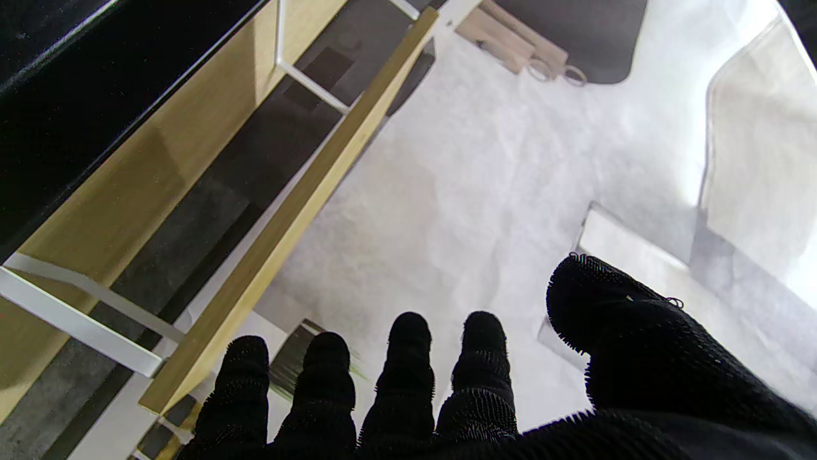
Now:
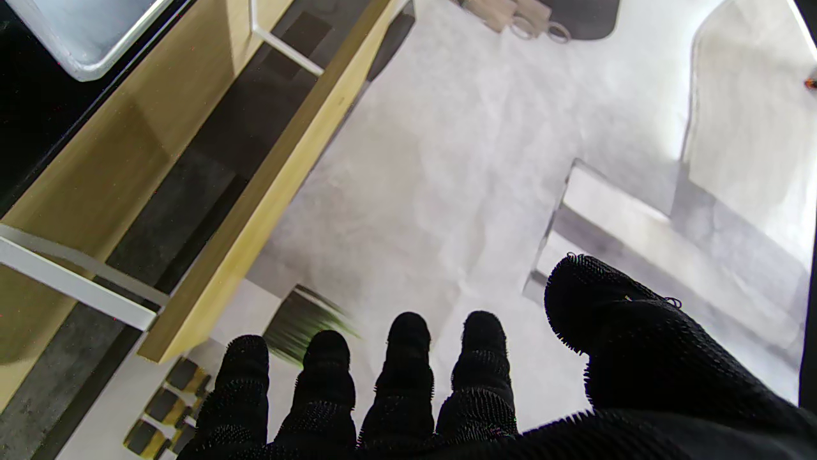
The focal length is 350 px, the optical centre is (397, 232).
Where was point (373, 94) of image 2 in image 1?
[391, 129]
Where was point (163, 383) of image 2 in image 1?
[159, 418]
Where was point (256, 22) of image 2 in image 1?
[281, 56]
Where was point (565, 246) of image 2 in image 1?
hidden
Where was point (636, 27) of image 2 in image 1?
[652, 74]
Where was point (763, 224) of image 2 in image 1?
[784, 276]
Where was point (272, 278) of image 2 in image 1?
[280, 311]
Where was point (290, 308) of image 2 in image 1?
[295, 344]
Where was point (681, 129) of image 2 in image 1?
[698, 176]
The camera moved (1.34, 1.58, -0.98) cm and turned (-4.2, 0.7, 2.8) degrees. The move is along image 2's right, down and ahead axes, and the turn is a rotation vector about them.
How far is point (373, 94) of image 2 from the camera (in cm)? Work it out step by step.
Same point in image 1: (391, 129)
Lens distortion: small
With the camera's turn undone = (391, 129) rotated by (4.2, -0.7, -2.8) degrees = (381, 101)
Parallax in x = 381 - 373 = 8 px, too small to triangulate
Depth ≈ 56.8 cm
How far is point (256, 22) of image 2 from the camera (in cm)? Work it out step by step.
Same point in image 1: (281, 56)
Lens distortion: small
With the camera's turn undone = (281, 56) rotated by (4.2, -0.7, -2.8) degrees = (262, 28)
Parallax in x = 262 - 256 = 6 px, too small to triangulate
Depth ≈ 48.3 cm
